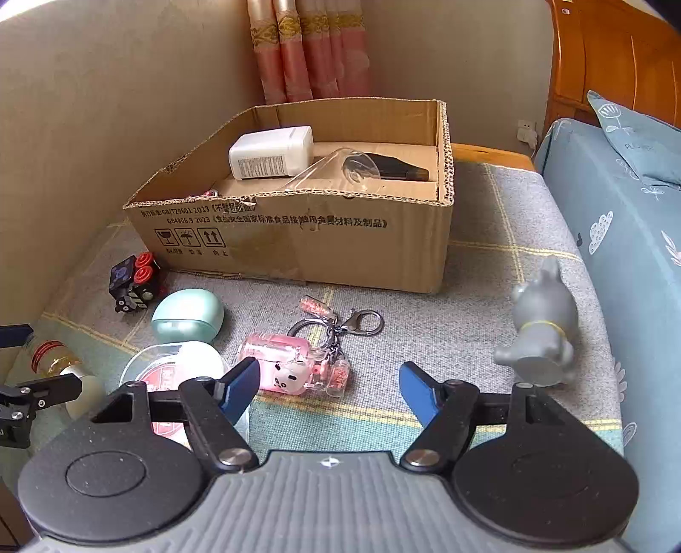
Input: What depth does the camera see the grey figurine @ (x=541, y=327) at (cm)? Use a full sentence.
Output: The distance from the camera to the grey figurine @ (x=541, y=327) is 14.2 cm.
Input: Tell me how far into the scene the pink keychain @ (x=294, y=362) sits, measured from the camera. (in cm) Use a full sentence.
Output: The distance between the lens and the pink keychain @ (x=294, y=362) is 16.5 cm.
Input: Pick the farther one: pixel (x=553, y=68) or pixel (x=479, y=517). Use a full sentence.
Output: For pixel (x=553, y=68) versus pixel (x=479, y=517), the deeper object is pixel (x=553, y=68).
